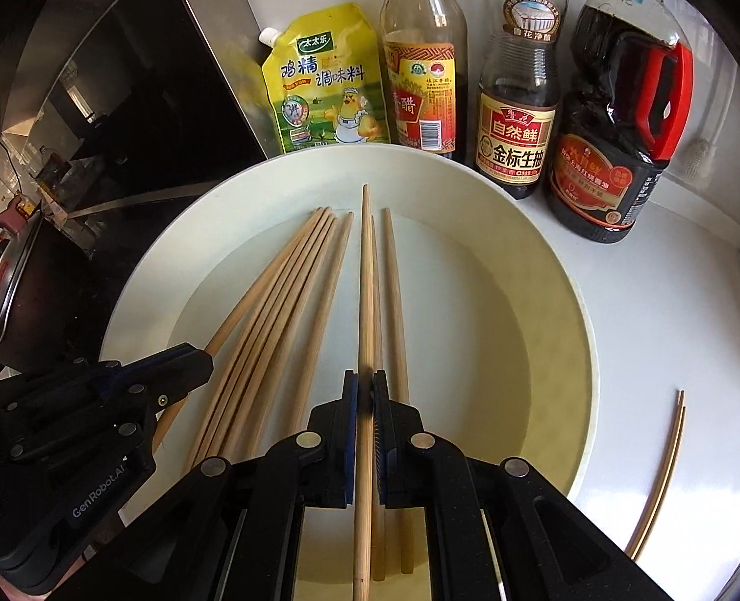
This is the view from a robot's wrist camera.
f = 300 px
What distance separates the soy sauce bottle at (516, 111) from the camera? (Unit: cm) 16.4 cm.
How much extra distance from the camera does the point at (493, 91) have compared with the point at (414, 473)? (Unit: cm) 9.7 cm.
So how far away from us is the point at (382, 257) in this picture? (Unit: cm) 20.2 cm.
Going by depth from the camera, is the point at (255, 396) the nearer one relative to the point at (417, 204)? Yes.
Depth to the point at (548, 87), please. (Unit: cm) 14.6 cm.
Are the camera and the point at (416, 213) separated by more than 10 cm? Yes.
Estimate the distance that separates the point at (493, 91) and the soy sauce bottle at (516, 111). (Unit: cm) 2.3 cm.
